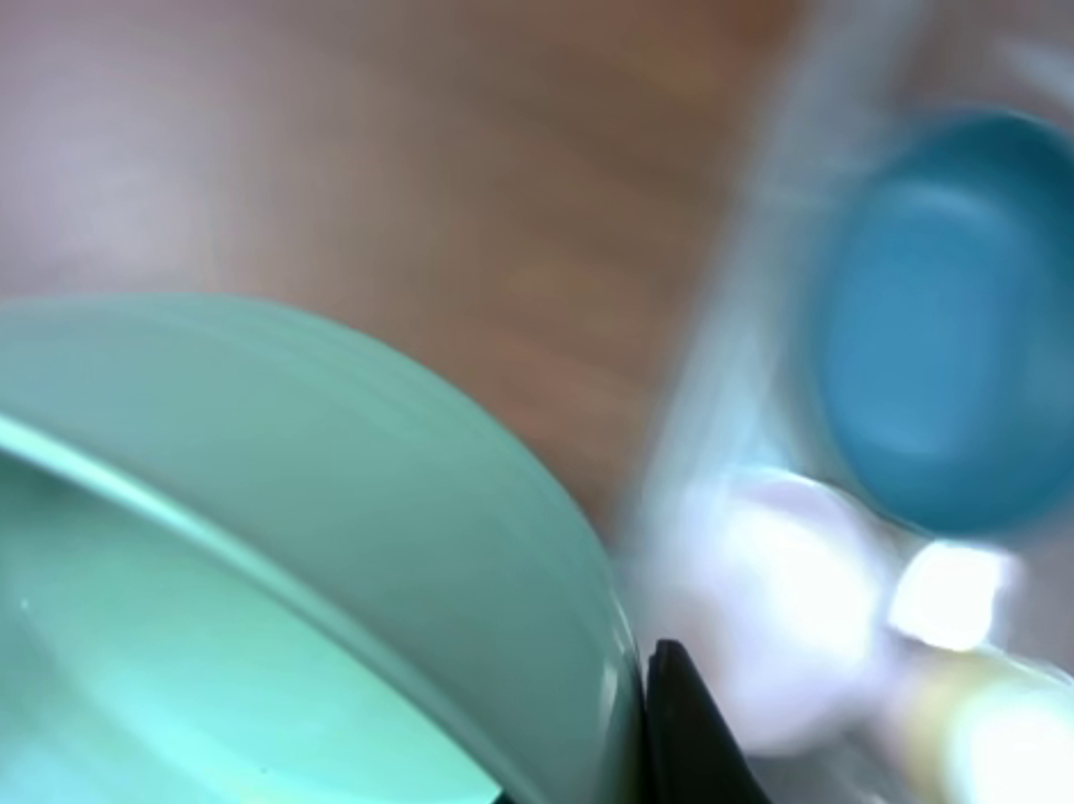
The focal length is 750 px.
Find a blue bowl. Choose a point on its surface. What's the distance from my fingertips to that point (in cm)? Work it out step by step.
Where the fingertips would meet: pixel (637, 675), depth ≈ 9.5 cm
Blue bowl: pixel (974, 341), depth ≈ 39.0 cm
Ahead = object depth − fingertip depth = 39.0 − 9.5 = 29.5 cm
Right of the fingertips ≈ 17.5 cm
Down from the fingertips ≈ -7.1 cm
Total distance = √(ahead² + right² + down²) = √(29.5² + 17.5² + (-7.1)²) = 35.0 cm
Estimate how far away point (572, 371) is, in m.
0.35
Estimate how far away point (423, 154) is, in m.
0.34
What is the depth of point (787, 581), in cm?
38.2
